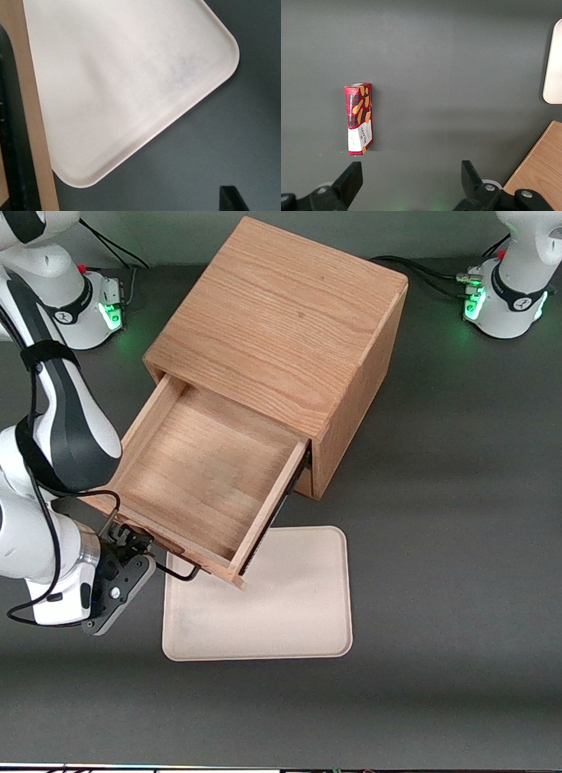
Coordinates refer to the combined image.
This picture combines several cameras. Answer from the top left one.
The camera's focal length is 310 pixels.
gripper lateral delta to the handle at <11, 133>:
Left: 4 cm
